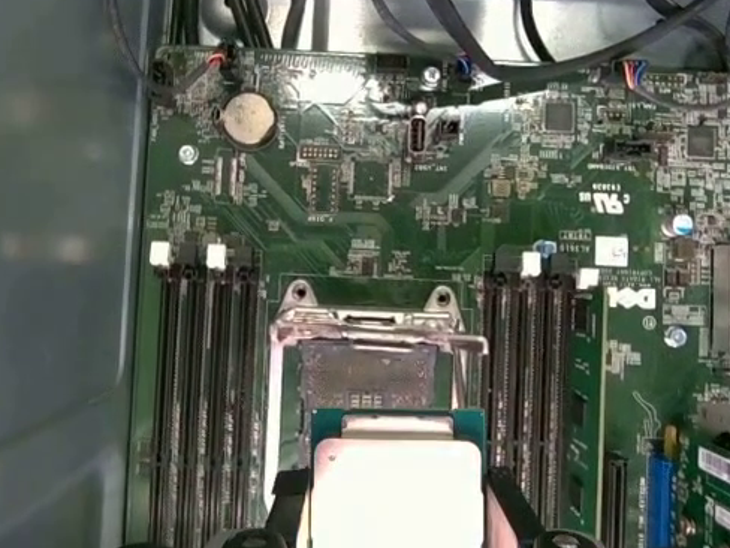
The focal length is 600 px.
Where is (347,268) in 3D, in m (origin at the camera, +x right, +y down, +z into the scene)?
(-0.007, -0.002, 0.232)

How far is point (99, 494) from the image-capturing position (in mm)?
217

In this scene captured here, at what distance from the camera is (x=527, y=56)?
24.7cm

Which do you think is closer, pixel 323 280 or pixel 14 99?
pixel 14 99

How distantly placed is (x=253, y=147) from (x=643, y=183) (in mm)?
156

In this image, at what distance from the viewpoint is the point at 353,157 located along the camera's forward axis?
23.3 cm

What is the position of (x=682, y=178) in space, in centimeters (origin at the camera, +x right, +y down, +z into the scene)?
(12.7, -3.8, 23.5)

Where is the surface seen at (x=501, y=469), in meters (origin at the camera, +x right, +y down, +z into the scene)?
(0.035, 0.050, 0.153)

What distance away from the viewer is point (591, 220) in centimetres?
23.5

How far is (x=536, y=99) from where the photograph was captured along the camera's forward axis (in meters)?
0.234

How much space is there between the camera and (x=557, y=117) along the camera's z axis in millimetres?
235

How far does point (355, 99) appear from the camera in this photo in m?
0.233

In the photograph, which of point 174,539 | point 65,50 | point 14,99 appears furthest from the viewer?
point 174,539

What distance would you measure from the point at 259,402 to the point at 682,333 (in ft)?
0.547

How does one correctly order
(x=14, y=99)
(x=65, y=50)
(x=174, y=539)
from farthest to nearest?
(x=174, y=539) > (x=65, y=50) > (x=14, y=99)

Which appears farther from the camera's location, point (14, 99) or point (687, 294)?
point (687, 294)

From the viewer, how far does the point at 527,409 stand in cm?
23.0

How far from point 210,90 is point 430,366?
138 mm

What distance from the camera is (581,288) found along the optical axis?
0.217 metres

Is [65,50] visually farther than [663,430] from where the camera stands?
No

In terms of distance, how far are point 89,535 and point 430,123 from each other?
0.646 feet

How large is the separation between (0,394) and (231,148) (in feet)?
0.400

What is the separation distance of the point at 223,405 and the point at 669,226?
18.7cm
